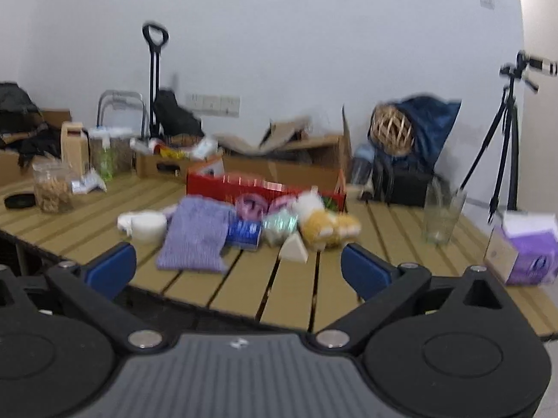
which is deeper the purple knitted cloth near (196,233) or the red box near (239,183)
red box

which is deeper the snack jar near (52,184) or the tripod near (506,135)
tripod

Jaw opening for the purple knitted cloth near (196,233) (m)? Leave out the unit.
0.085

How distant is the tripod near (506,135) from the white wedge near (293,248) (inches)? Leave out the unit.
40.4

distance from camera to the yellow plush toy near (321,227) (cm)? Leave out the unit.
47.6

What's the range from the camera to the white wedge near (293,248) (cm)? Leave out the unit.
45.9

